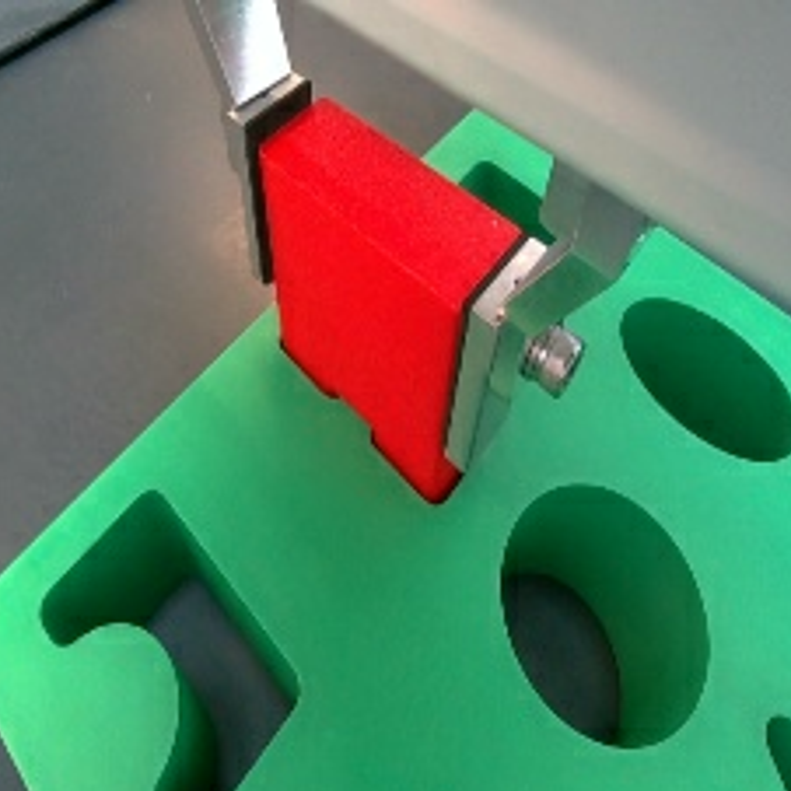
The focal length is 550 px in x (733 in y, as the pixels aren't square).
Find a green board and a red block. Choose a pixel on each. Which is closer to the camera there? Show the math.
Green board: pixel (663, 488), depth ≈ 15.4 cm
Red block: pixel (383, 260), depth ≈ 12.1 cm
Depths: 12.1 < 15.4
Closer to the camera: red block
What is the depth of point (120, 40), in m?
0.33
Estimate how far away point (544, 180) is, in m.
0.21
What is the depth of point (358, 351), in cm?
14.5
